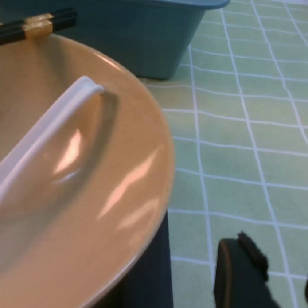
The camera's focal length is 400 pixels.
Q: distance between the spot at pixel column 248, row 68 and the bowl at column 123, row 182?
Roughly 262 millimetres
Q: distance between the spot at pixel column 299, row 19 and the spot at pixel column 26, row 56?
Roughly 392 millimetres
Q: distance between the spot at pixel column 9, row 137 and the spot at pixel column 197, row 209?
Roughly 133 millimetres
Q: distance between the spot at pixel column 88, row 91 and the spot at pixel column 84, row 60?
Roughly 27 millimetres
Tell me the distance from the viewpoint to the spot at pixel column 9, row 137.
Roughly 254 millimetres
